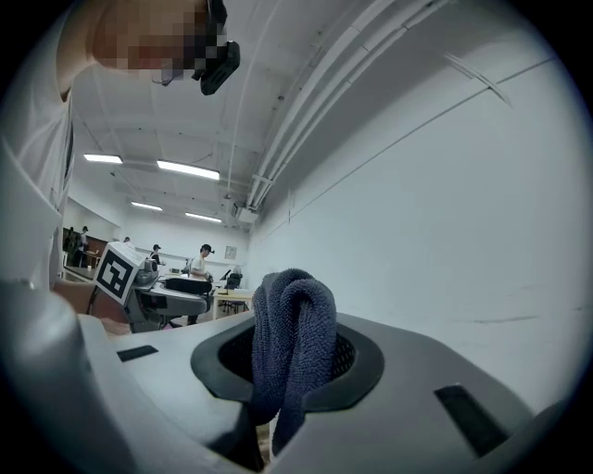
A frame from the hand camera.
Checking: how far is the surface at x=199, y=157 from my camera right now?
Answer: It's about 2.45m away.
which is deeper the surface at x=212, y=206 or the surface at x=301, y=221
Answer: My answer is the surface at x=212, y=206.
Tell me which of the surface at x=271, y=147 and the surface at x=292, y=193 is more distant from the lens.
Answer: The surface at x=292, y=193, by depth.
